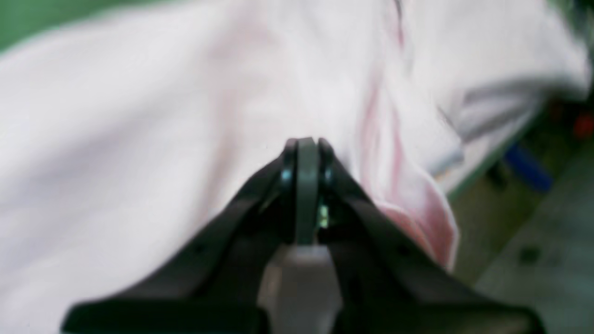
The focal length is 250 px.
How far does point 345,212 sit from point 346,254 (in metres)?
0.013

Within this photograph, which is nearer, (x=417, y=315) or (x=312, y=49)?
(x=417, y=315)

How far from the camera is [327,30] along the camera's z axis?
6.06 inches

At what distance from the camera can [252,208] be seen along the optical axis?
7.7 cm

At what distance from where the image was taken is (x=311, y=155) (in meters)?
0.098

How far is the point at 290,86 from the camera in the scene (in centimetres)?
15.5

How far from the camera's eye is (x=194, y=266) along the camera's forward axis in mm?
56

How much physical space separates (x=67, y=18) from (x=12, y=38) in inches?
0.90

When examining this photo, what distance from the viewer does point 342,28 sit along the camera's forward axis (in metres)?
0.154

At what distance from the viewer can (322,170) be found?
9.6 centimetres

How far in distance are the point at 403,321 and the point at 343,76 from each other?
13.9cm

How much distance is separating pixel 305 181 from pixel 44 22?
13.5cm

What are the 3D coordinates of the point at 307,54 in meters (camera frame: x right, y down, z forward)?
(0.003, -0.071, 0.155)

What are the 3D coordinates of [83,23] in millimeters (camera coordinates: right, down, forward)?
(-104, -69, 117)

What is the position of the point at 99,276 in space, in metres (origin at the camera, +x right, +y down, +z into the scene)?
(-0.089, 0.047, 0.109)

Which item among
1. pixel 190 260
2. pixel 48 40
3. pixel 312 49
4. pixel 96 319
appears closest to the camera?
pixel 96 319

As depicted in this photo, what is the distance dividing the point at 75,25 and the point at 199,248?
13.1 cm

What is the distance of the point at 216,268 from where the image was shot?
0.188 feet

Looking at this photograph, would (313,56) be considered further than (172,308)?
Yes

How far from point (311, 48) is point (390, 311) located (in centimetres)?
15.0

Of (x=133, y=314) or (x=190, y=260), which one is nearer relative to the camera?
(x=133, y=314)

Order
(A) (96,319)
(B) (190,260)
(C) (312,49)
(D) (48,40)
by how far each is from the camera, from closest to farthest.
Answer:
(A) (96,319)
(B) (190,260)
(D) (48,40)
(C) (312,49)

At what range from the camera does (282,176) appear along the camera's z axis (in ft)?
0.304
